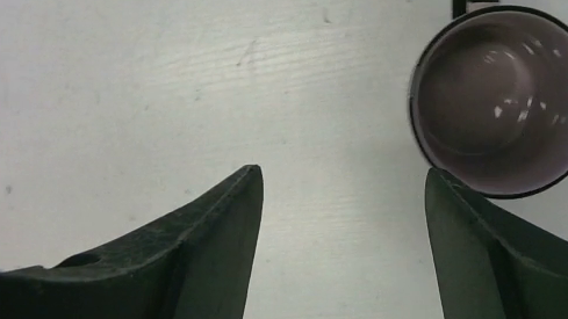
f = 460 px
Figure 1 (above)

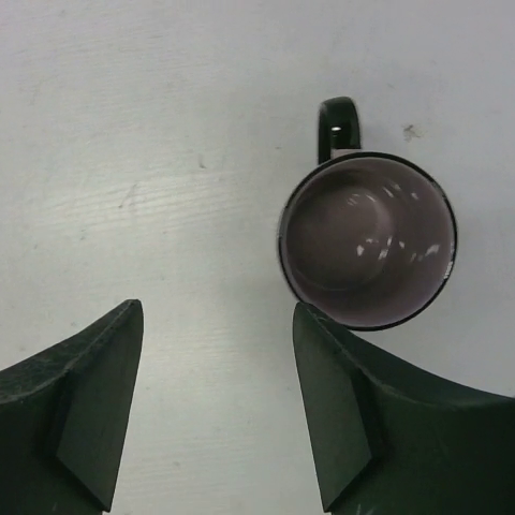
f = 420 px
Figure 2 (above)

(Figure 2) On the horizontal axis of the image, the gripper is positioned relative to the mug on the left.
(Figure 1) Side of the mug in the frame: right.
